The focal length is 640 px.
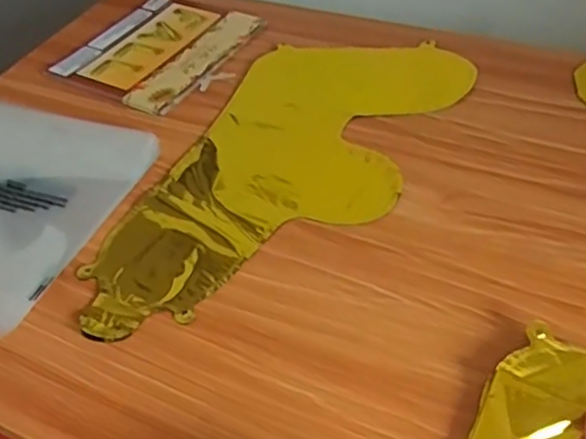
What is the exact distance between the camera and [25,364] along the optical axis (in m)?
0.418

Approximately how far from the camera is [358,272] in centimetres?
47.3

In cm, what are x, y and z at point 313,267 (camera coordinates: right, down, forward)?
(1.5, 3.6, 47.6)

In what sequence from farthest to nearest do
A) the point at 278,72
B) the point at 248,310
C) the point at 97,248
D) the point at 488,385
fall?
the point at 278,72 → the point at 97,248 → the point at 248,310 → the point at 488,385

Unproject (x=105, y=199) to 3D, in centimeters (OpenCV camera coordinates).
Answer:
(-15.7, -1.7, 53.5)

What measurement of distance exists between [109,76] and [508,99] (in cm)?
39.8

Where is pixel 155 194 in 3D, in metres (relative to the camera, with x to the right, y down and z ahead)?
(-0.117, -0.021, 0.544)

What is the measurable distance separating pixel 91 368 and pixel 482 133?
385mm

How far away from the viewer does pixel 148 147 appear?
22.01 inches

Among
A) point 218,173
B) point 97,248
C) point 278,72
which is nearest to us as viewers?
point 97,248

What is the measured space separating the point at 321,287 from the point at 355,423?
0.107m

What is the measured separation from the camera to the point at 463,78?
2.053ft

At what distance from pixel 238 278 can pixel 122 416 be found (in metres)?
0.130

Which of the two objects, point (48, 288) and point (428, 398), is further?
point (48, 288)

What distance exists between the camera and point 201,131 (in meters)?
0.606

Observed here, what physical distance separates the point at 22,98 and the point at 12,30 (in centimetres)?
108.9

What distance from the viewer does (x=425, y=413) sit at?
0.389 meters

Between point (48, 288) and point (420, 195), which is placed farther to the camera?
point (420, 195)

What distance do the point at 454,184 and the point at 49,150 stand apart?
1.158ft

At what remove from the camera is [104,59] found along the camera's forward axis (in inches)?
27.08

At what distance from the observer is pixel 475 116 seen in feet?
1.945

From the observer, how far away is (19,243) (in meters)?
0.501

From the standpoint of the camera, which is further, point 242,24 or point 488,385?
point 242,24
